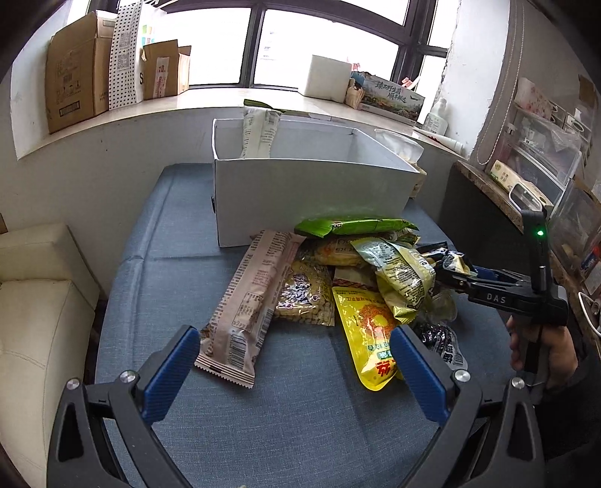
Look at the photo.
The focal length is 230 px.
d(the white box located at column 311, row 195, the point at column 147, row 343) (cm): 25
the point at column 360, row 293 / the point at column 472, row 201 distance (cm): 87
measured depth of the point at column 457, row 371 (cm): 6
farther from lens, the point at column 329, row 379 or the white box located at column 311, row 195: white box located at column 311, row 195
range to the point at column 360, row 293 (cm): 25
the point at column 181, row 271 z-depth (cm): 25
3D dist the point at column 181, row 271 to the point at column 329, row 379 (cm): 20
